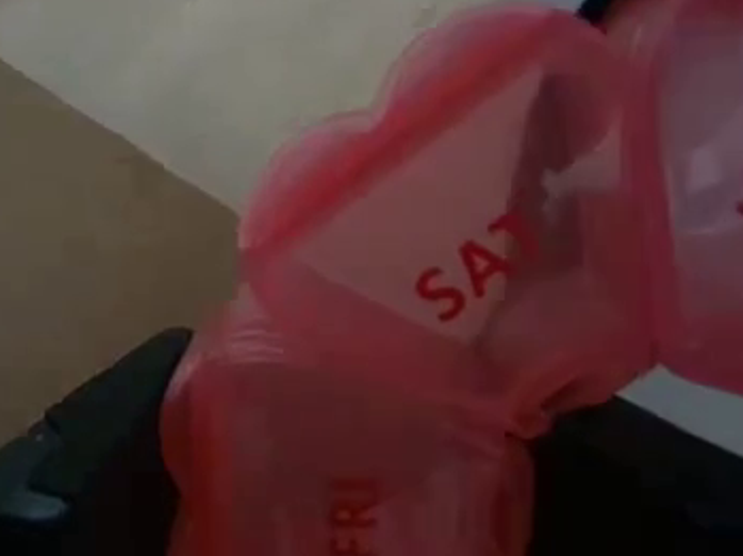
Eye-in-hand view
Under 6 centimetres from my fingertips to the pink translucent pill organizer at 480,284?
Answer:
Yes
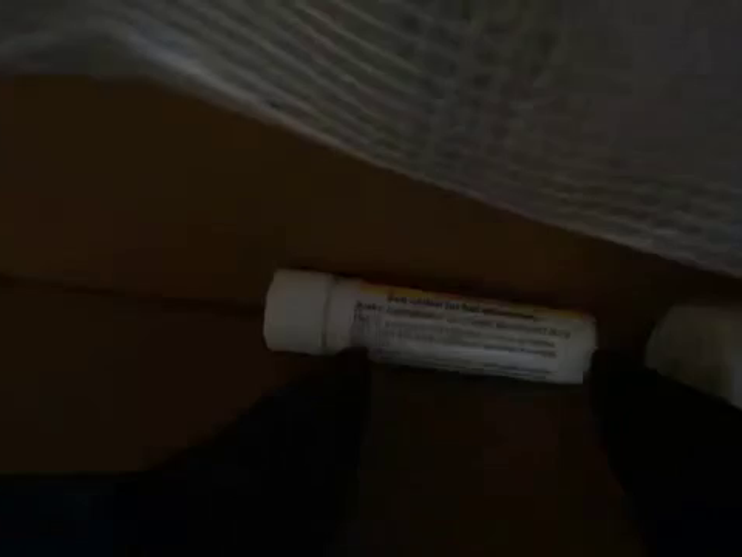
Under 3.5 centimetres from my fingertips to the small white labelled tube at 427,328?
Answer:
Yes
